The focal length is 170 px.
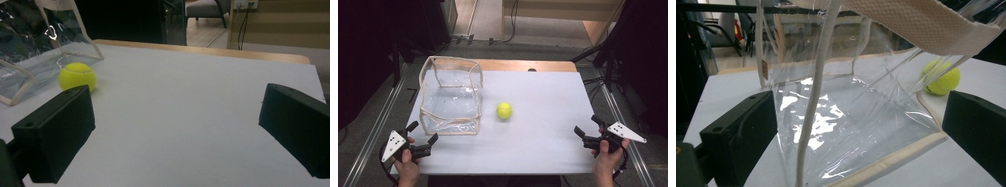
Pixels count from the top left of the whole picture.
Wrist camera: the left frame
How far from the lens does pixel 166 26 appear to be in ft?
5.726

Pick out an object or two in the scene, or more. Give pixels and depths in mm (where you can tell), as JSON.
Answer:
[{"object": "ball", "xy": [78, 77], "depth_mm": 307}, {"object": "bag", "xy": [35, 47]}]

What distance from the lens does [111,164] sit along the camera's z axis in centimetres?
20.4

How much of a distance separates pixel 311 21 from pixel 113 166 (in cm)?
154.4

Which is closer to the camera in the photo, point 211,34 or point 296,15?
point 296,15

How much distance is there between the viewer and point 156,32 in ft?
5.516

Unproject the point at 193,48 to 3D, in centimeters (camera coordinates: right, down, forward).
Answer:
(9.2, -14.3, 54.2)

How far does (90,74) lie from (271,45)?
1471 mm

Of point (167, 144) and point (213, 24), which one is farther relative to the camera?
point (213, 24)

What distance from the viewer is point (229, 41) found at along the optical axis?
1.527 metres

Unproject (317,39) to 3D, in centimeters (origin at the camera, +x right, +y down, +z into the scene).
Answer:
(108.2, -38.1, 118.8)

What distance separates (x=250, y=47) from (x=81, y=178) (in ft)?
5.182

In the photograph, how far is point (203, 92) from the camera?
1.003 ft

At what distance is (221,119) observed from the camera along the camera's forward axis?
9.59 inches

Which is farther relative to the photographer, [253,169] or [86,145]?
[86,145]

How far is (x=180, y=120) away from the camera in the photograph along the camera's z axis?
253 mm

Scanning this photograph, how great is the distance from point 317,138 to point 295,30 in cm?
154.0

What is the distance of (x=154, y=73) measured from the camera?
0.390 meters
